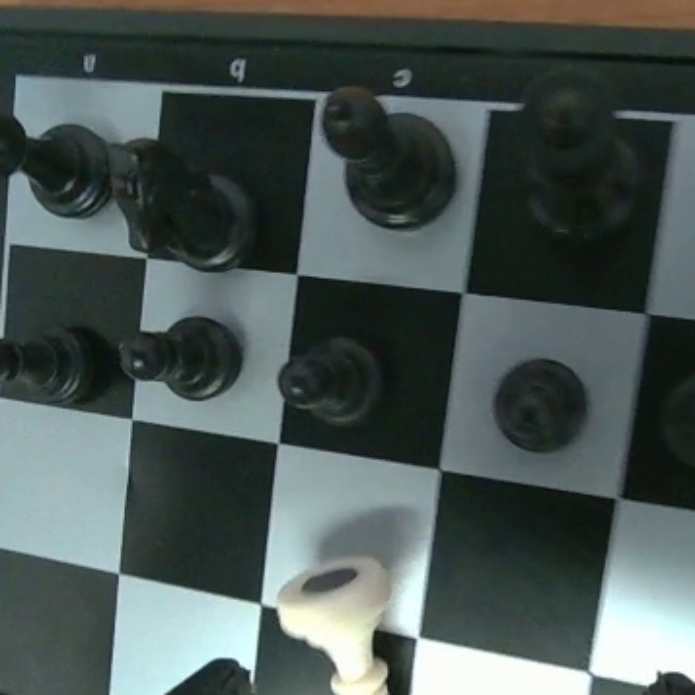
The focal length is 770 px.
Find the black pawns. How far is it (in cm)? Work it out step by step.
Position in the image: (540, 403)
Edge pixels: (508, 372), (574, 438)
Apparent span = √((574 - 508)² + (438 - 372)²) = 93 px
Physical span ≈ 1.6 cm
Depth = focal length × physical span / apparent span = 770 × 1.6 / 93 = 13.2 cm
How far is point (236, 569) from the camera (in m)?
0.148
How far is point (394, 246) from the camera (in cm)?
13.6
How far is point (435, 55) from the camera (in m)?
0.132
